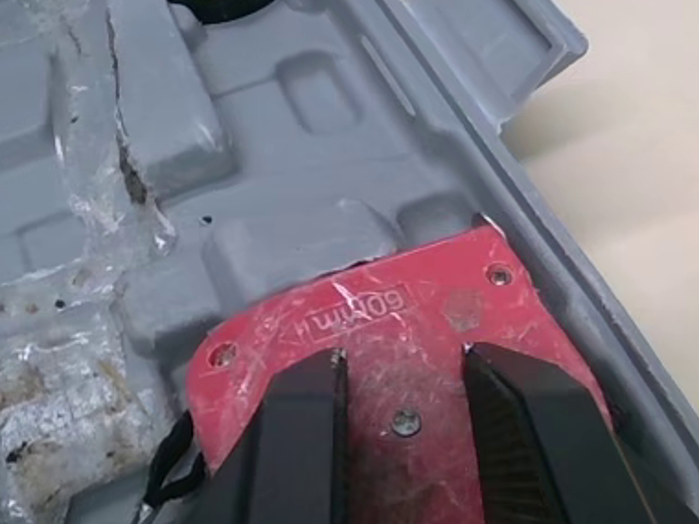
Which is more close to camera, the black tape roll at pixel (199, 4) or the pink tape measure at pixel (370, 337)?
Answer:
pink tape measure
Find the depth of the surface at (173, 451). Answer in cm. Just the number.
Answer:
11.4
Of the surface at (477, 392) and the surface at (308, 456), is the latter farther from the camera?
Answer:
Nope
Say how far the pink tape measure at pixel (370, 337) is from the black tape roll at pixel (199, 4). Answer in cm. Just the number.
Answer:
10.1
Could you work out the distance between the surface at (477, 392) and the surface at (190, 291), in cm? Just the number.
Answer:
5.7
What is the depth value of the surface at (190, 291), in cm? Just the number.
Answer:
12.7
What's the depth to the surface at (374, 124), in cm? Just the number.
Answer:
14.9
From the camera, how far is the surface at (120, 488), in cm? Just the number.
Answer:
11.3
